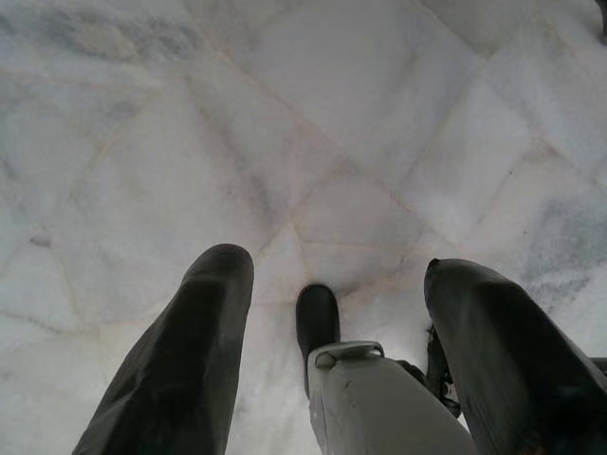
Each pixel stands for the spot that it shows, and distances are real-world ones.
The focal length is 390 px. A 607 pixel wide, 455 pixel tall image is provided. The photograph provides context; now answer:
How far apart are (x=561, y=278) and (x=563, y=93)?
318 millimetres

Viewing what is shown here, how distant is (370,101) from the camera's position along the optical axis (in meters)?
0.634

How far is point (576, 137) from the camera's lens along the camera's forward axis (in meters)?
0.655

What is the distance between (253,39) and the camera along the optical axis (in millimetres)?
626

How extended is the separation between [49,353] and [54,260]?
14.6 centimetres

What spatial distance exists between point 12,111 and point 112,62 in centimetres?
17.4

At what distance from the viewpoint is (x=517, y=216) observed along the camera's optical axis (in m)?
0.648

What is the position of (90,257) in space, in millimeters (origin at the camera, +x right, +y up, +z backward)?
(-344, -49, -608)

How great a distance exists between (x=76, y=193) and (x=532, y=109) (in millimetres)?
769

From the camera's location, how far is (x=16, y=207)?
60.3 centimetres

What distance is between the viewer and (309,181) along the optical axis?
0.627 metres

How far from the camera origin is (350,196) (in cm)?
63.1

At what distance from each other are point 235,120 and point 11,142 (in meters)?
0.355

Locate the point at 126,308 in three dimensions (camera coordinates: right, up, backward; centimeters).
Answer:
(-28.6, -13.0, -60.8)

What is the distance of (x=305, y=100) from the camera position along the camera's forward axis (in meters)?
0.628

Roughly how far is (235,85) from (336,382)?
494 mm

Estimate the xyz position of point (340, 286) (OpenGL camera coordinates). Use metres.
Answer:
(0.055, -0.098, -0.628)

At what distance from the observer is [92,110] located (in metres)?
0.611
